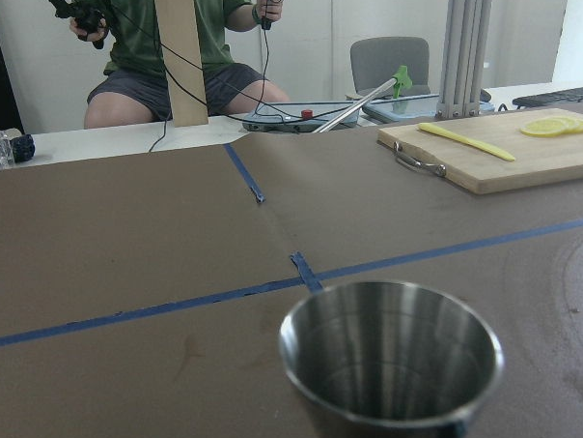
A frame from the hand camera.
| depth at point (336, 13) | 99.6 inches. |
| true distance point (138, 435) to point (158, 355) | 2.2 inches. |
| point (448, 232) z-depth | 15.3 inches. |
